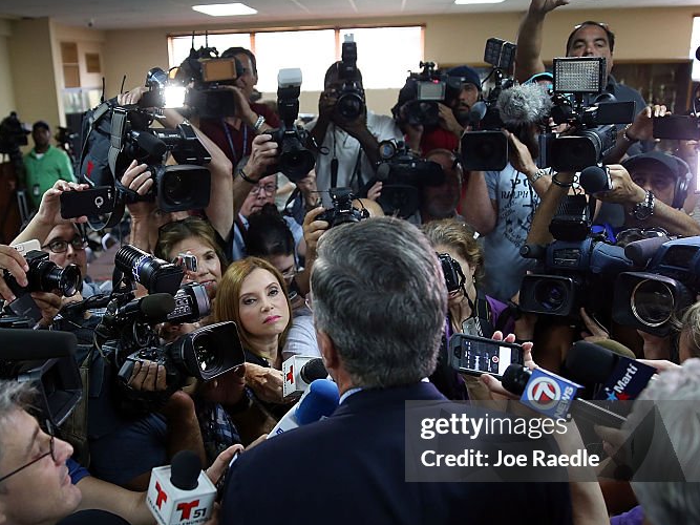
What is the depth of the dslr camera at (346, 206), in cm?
225.8
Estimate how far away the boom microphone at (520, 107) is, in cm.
236.9
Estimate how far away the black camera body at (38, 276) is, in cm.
140.5
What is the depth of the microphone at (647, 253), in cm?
182.0
